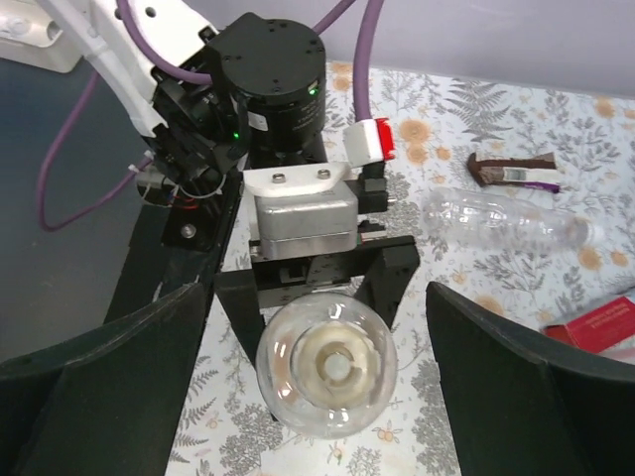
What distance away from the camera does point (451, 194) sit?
1.748ft

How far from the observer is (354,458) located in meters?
0.414

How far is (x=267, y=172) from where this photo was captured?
0.177m

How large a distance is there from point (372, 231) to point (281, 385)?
10.2 cm

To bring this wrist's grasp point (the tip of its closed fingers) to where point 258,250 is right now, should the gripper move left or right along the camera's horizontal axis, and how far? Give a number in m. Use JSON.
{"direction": "left", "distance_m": 0.031}

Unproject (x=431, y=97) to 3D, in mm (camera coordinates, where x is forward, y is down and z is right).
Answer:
(606, -226, 177)

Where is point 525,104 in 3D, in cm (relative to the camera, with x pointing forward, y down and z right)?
(60.0, -21.4, 32.2)

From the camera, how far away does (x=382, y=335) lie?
170 mm

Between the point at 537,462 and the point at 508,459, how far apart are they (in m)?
0.011

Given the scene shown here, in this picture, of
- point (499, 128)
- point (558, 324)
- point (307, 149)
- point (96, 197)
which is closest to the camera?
point (307, 149)

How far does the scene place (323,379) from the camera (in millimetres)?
139

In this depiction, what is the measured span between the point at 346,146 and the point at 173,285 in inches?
15.23

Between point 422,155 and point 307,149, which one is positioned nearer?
point 307,149

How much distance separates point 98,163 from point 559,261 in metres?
0.651

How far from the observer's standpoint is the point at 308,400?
0.471ft

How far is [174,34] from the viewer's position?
27.0 cm

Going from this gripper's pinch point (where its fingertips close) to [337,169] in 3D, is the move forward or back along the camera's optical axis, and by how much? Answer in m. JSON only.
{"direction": "forward", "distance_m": 0.026}

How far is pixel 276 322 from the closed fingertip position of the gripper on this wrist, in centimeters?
3.6

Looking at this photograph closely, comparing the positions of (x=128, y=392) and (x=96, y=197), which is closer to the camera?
(x=128, y=392)

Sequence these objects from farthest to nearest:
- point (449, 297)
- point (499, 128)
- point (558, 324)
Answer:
1. point (499, 128)
2. point (558, 324)
3. point (449, 297)

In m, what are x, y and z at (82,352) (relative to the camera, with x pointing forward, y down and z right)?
(0.081, 0.023, -0.050)

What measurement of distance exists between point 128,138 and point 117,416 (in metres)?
0.586

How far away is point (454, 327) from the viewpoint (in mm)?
117

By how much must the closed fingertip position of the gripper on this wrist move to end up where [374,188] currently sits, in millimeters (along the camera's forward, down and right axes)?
(20, -42, 26)

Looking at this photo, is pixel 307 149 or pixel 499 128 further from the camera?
pixel 499 128

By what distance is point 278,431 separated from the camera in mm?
425

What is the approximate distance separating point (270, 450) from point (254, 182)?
35.5 cm
